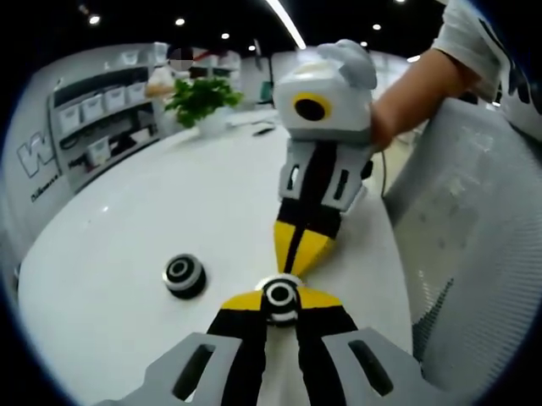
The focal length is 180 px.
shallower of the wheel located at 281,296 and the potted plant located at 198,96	The wheel.
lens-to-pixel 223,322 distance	7.2 centimetres.
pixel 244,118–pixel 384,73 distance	460.6 centimetres.
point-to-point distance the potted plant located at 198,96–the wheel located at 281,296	78.8 centimetres.
